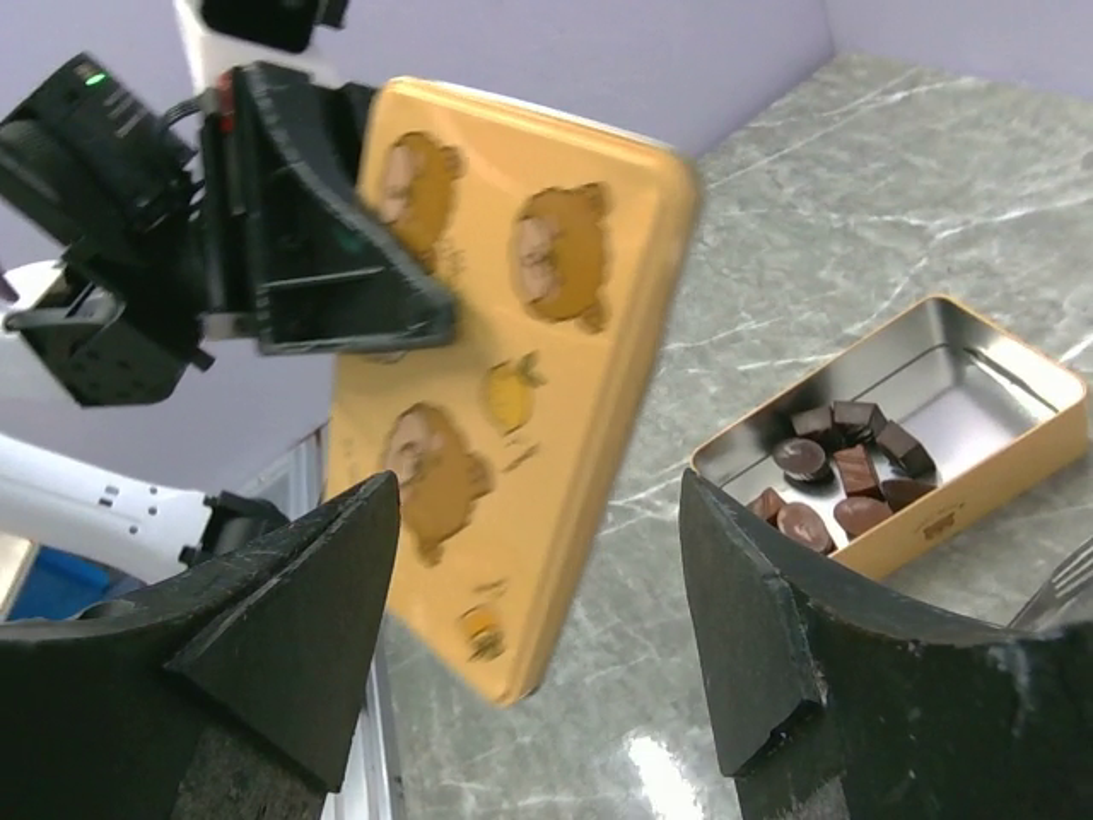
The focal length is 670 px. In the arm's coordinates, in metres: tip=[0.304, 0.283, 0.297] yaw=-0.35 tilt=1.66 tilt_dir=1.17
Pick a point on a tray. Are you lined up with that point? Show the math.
Tray: at (996, 410)
Where the gripper would land if lowered straight down: (842, 813)
Offset right in the image ~ 0.149 m
Offset up in the image ~ 0.194 m
Image right, in the arm's axes = (cos(yaw), sin(yaw)) = (cos(-0.35), sin(-0.35)) = (0.939, -0.343)
Image up, in the arm's axes = (-sin(yaw), cos(yaw)) = (0.343, 0.939)
Move = offset right * image right + offset up * image up = 0.149 * (0.939, -0.343) + 0.194 * (0.343, 0.939) = (0.206, 0.131) m
Goal = tip + move = (0.304, 0.283) + (0.206, 0.131) = (0.510, 0.414) m
Length of the move = sqrt(0.206**2 + 0.131**2) = 0.244 m
Lined up (within 0.02 m)? 0.244 >= 0.02, so no
